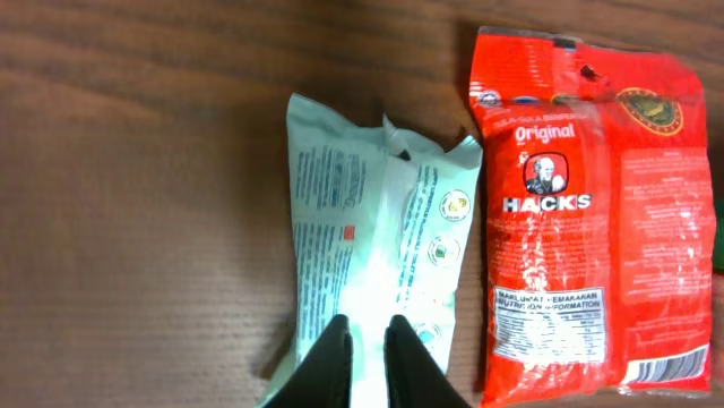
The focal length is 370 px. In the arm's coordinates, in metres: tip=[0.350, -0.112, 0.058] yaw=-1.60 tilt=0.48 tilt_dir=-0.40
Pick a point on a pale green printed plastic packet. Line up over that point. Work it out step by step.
Pale green printed plastic packet: pixel (382, 190)
Where the gripper would land: (340, 292)
Error right in the picture ≈ 0.015 m
Error up in the picture ≈ 0.038 m
Picture right, in the arm's axes = (cos(yaw), sin(yaw)) = (cos(-1.60), sin(-1.60)) = (-0.029, -1.000)
Picture up, in the arm's axes = (-sin(yaw), cos(yaw)) = (1.000, -0.029)
Move = error right * picture right + error up * picture up = 0.015 * (-0.029, -1.000) + 0.038 * (1.000, -0.029) = (0.038, -0.016) m
Goal = tip + move = (0.350, -0.112) + (0.038, -0.016) = (0.388, -0.128) m
Length of the move = sqrt(0.038^2 + (-0.016)^2) = 0.041 m
Lined up already (within 0.02 m)? 0.041 >= 0.02, so no
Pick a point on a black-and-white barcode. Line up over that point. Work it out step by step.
Black-and-white barcode: pixel (677, 367)
Where the gripper would land: (340, 292)
Error right in the picture ≈ 0.147 m
Error up in the picture ≈ -0.037 m
Picture right, in the arm's axes = (cos(yaw), sin(yaw)) = (cos(-1.60), sin(-1.60)) = (-0.029, -1.000)
Picture up, in the arm's axes = (-sin(yaw), cos(yaw)) = (1.000, -0.029)
Move = error right * picture right + error up * picture up = 0.147 * (-0.029, -1.000) + (-0.037) * (1.000, -0.029) = (-0.041, -0.146) m
Goal = tip + move = (0.350, -0.112) + (-0.041, -0.146) = (0.309, -0.258) m
Length of the move = sqrt((-0.041)^2 + (-0.146)^2) = 0.152 m
Lined up already (within 0.02 m)? 0.152 >= 0.02, so no
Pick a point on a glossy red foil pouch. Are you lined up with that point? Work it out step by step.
Glossy red foil pouch: pixel (592, 113)
Where the gripper would land: (340, 292)
Error right in the picture ≈ 0.100 m
Error up in the picture ≈ 0.071 m
Picture right, in the arm's axes = (cos(yaw), sin(yaw)) = (cos(-1.60), sin(-1.60)) = (-0.029, -1.000)
Picture up, in the arm's axes = (-sin(yaw), cos(yaw)) = (1.000, -0.029)
Move = error right * picture right + error up * picture up = 0.100 * (-0.029, -1.000) + 0.071 * (1.000, -0.029) = (0.068, -0.102) m
Goal = tip + move = (0.350, -0.112) + (0.068, -0.102) = (0.418, -0.214) m
Length of the move = sqrt(0.068^2 + (-0.102)^2) = 0.123 m
Lined up (within 0.02 m)? 0.123 >= 0.02, so no
